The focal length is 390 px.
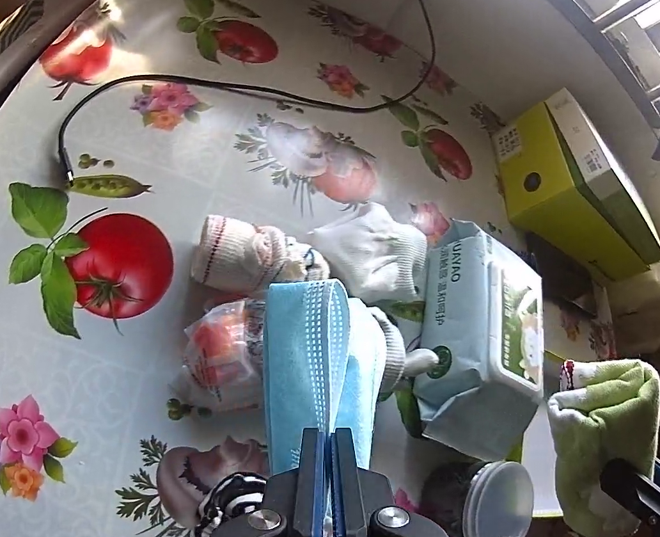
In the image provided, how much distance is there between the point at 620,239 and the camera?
412 mm

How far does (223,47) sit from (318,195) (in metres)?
0.177

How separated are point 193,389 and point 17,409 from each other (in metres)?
0.105

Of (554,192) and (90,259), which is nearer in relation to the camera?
(90,259)

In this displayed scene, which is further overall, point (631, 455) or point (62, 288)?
point (62, 288)

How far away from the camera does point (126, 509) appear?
6.35 inches

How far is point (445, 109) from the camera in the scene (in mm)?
455

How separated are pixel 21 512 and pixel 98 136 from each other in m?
0.241

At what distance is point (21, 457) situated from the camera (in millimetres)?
144

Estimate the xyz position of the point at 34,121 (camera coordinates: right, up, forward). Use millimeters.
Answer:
(-199, 113, 202)

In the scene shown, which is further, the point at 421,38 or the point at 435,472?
the point at 421,38

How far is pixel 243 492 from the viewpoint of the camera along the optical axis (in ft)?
0.580

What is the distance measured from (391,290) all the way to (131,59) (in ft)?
0.906

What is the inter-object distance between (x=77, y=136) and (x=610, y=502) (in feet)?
1.279

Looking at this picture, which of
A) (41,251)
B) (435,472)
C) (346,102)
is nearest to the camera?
(41,251)

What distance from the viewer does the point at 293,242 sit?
233mm

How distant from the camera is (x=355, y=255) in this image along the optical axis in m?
0.245

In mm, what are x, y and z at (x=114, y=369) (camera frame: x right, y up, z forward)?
(-119, -52, 189)

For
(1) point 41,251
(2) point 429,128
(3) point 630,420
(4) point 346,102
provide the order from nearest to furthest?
1. (3) point 630,420
2. (1) point 41,251
3. (4) point 346,102
4. (2) point 429,128

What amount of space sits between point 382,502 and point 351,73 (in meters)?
0.408

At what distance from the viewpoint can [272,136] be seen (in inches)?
11.84

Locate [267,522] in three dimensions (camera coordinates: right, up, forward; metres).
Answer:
(-0.014, -0.054, 0.070)

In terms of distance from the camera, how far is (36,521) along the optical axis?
13.3 cm
